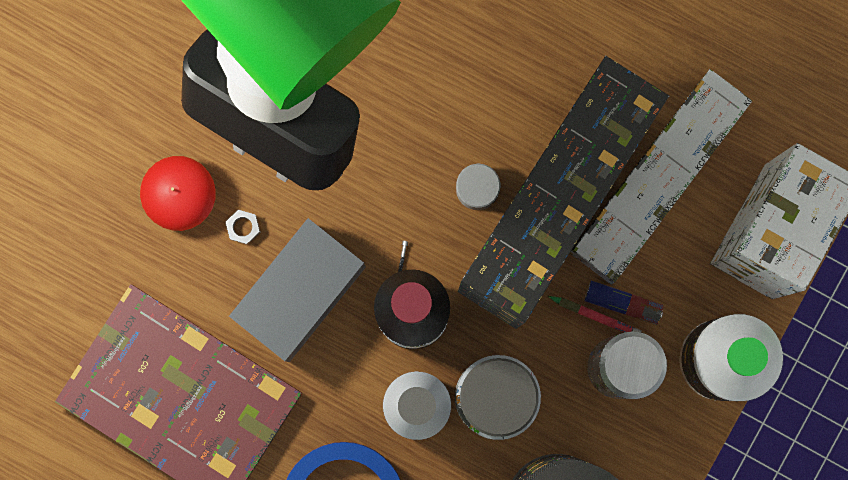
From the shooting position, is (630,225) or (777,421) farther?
(777,421)

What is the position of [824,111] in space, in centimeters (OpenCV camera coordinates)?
(34.3, -11.0, 182.1)

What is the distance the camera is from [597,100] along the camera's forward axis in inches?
65.03

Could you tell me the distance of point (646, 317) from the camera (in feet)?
5.880

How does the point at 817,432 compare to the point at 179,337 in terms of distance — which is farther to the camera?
the point at 817,432

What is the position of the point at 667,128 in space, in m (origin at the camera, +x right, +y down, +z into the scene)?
(0.204, -0.093, 1.781)

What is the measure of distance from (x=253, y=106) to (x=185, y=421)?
16.55 inches

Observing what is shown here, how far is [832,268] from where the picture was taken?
2.729m

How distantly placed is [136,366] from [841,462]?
121.8 cm

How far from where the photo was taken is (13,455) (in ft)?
5.905

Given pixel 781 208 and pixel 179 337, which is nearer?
pixel 781 208

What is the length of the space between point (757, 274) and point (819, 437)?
1.053 meters

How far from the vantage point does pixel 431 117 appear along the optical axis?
71.67 inches

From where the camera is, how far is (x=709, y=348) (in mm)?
1683

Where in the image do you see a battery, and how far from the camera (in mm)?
(624, 302), 1791 mm

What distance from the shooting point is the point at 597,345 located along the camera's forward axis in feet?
5.841

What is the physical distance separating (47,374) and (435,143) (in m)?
0.384

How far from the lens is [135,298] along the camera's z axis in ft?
5.873

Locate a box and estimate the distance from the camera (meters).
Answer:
(785, 223), 1.654 meters
